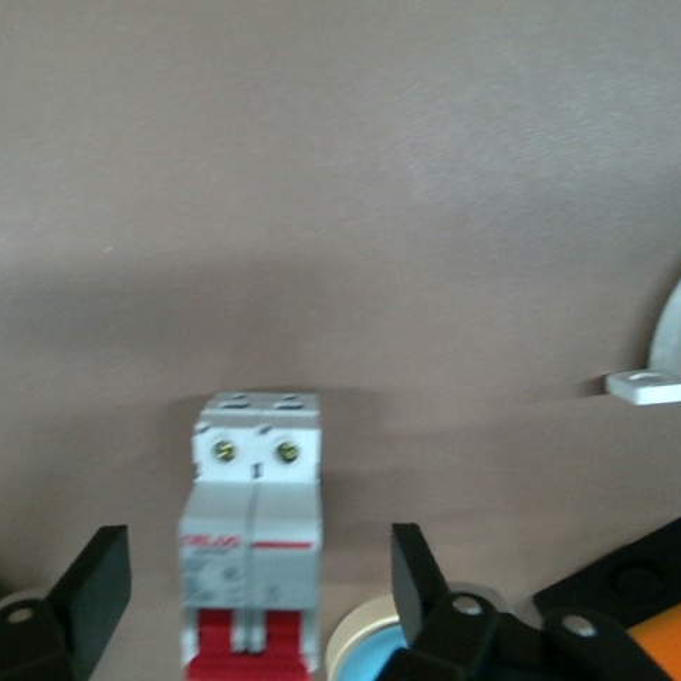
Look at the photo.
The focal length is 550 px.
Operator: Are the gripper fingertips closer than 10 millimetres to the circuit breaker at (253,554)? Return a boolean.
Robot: False
